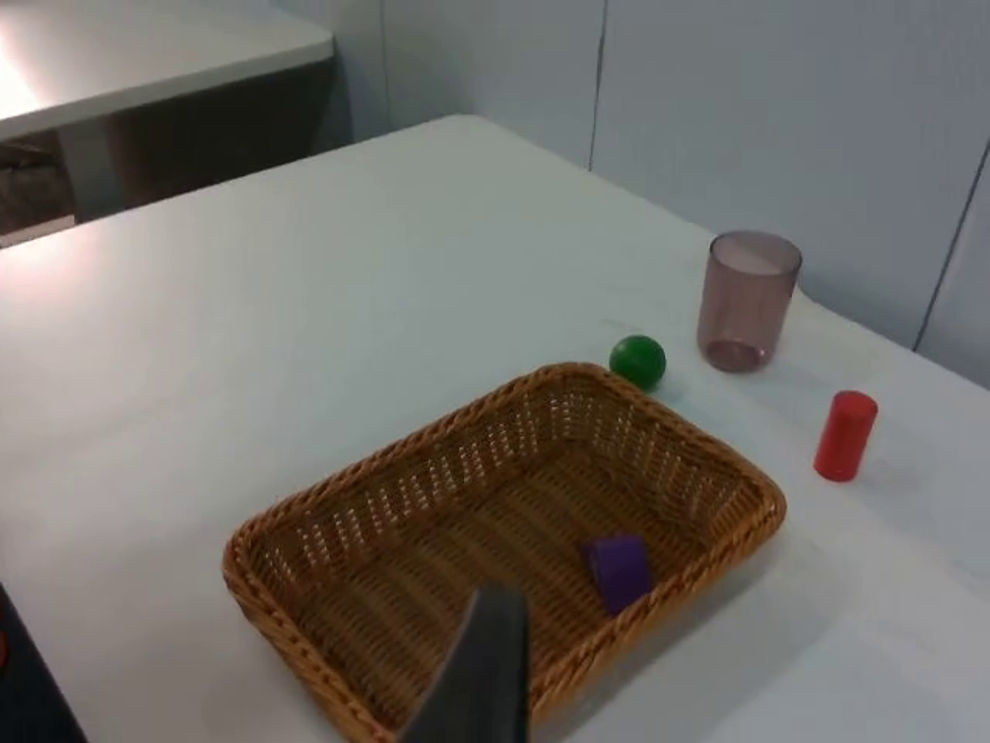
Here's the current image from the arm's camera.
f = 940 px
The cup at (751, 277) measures 6.3cm across.
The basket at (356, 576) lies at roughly 57.3cm from the camera.
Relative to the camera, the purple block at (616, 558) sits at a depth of 55.5cm.
